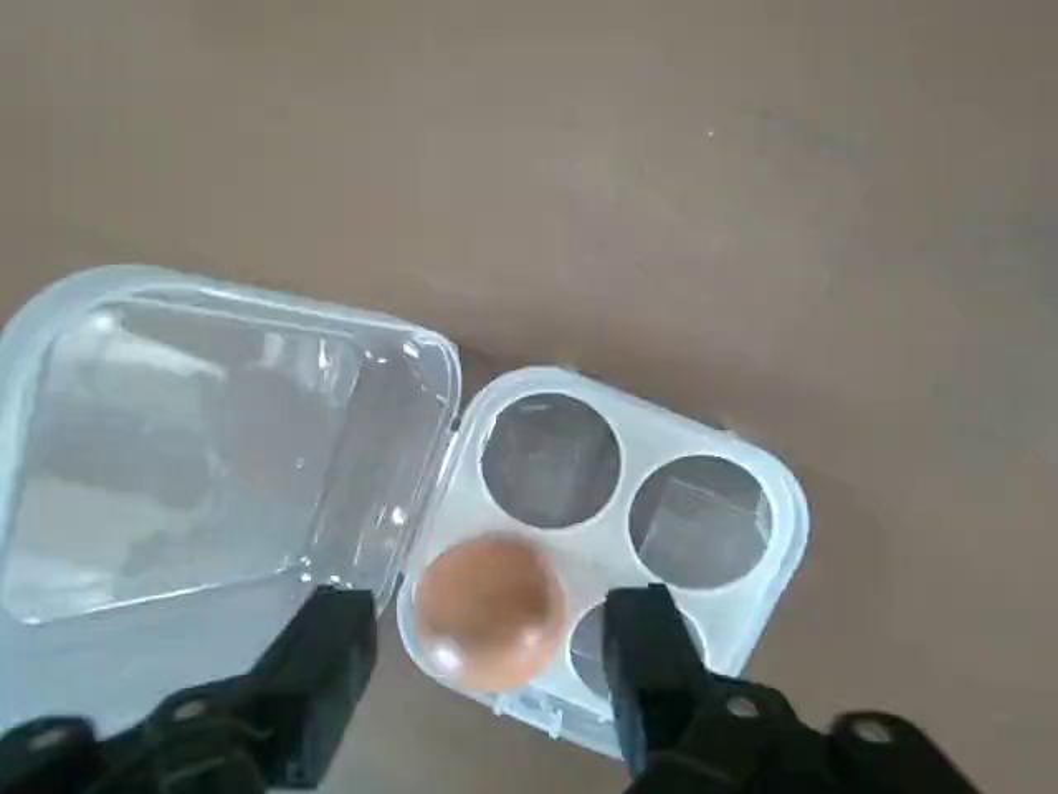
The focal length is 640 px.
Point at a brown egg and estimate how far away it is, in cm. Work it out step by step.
Location: (490, 604)
Endpoints: (422, 648), (557, 580)
Apparent span = sqrt((557 - 422)**2 + (648 - 580)**2) = 151 px
True span ~ 4.2 cm
Depth = focal length * true span / apparent span = 640 * 4.2 / 151 = 17.8 cm
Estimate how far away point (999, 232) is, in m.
0.190
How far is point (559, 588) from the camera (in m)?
0.189
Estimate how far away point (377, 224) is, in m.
0.209
